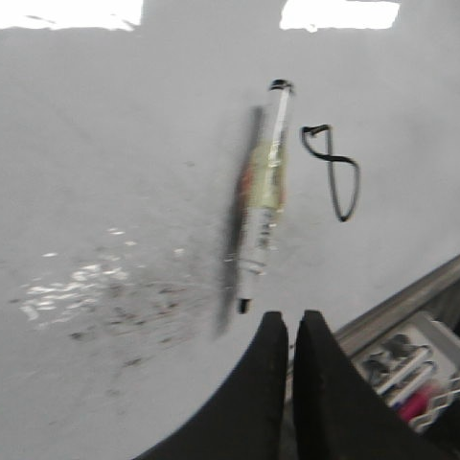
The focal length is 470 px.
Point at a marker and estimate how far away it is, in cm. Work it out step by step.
Location: (267, 168)
Edges: (251, 299), (279, 80)
Size in the image = √((279 − 251)² + (299 − 80)²) = 221 px
True size ≈ 13.0 cm
Depth = focal length × true size / size in the image = 470 × 13.0 / 221 = 27.6 cm
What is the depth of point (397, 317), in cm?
34.6
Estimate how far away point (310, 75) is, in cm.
32.5
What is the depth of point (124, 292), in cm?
22.0
